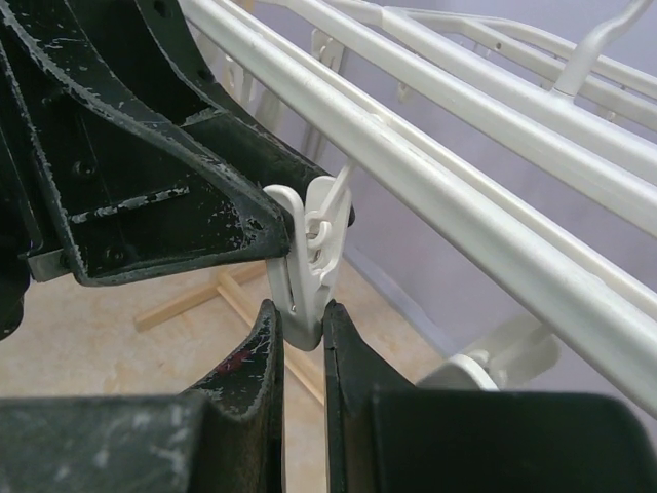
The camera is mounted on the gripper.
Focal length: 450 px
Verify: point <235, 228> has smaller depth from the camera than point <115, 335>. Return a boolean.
true
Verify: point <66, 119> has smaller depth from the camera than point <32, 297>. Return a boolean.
true
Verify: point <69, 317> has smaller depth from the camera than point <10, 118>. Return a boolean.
false
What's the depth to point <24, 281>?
about 0.228 m
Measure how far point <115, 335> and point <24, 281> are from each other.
about 0.402 m
